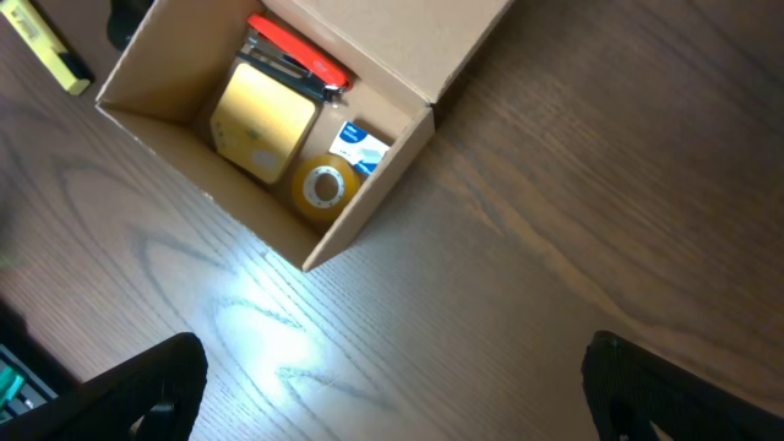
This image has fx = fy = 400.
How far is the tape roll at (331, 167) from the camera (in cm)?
34.1
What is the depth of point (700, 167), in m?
0.31
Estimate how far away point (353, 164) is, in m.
0.33
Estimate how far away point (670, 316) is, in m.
0.32
